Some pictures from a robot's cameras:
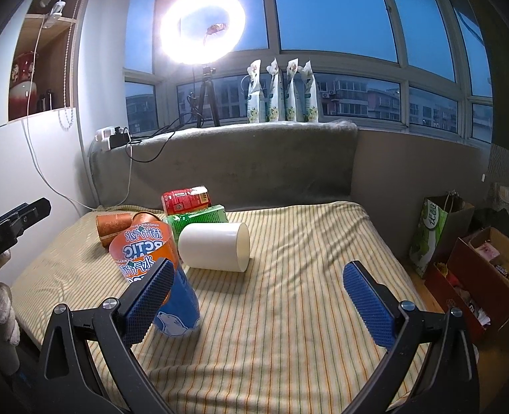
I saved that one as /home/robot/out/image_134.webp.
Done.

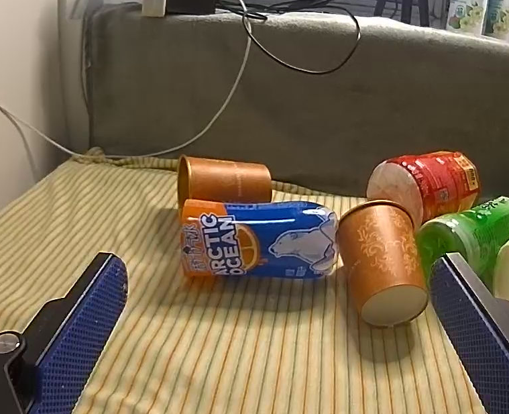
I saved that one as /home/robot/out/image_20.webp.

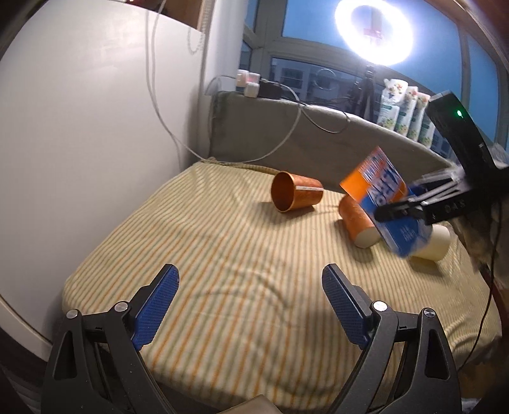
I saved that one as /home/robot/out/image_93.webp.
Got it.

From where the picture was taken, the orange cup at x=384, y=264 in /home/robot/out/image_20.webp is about twenty-eight centimetres away.
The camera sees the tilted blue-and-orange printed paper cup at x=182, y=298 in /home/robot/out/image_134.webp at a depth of seventeen centimetres.
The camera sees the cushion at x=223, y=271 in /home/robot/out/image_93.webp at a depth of twenty-two centimetres.
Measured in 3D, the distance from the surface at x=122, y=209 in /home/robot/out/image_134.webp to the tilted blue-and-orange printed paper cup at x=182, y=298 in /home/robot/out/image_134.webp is fifty-two centimetres.
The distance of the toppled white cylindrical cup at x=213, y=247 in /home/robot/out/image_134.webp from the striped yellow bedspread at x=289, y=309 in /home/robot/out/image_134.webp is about thirteen centimetres.
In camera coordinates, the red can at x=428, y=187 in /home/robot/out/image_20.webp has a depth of thirty-four centimetres.
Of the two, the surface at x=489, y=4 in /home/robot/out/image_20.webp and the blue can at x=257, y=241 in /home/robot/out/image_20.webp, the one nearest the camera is the blue can at x=257, y=241 in /home/robot/out/image_20.webp.
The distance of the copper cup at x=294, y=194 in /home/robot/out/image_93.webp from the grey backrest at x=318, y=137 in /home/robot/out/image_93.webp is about twenty-four centimetres.
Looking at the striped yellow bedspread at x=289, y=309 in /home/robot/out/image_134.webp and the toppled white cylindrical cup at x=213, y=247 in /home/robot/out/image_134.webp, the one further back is the toppled white cylindrical cup.
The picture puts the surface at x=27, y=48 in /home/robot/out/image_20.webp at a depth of forty-five centimetres.
